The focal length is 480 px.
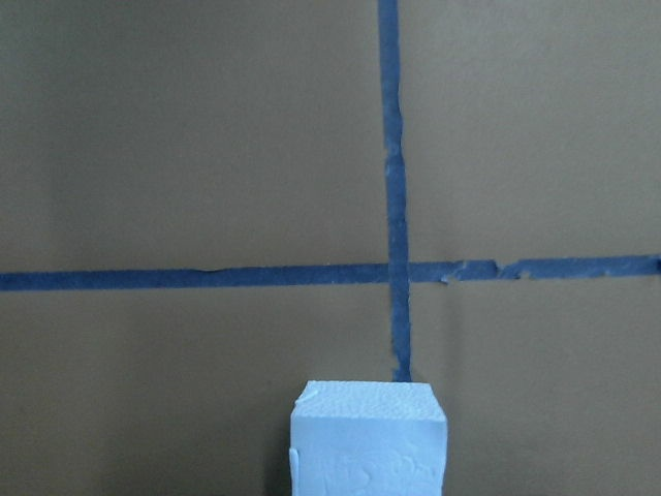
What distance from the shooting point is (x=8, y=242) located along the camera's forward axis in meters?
0.220

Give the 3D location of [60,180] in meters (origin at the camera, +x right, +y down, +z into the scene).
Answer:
(-0.124, -0.030, 0.218)

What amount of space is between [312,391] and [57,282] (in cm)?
12.8

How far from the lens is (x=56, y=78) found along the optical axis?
219 millimetres

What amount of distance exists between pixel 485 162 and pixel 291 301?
0.350ft

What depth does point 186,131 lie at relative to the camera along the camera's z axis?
0.219m

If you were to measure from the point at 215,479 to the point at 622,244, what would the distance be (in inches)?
8.34

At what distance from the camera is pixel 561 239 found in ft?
0.692

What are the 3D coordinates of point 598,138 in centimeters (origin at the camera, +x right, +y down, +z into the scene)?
(11.7, -4.7, 20.8)

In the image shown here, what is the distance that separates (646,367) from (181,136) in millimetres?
229

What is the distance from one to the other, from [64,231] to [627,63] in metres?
0.263

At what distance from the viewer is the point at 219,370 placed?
220 millimetres

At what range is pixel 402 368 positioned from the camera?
215mm

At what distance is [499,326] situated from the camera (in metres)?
0.209

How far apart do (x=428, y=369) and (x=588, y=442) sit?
7.5cm

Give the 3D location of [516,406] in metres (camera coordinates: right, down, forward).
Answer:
(0.081, 0.070, 0.208)

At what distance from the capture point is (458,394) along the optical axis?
212mm

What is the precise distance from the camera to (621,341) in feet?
0.675
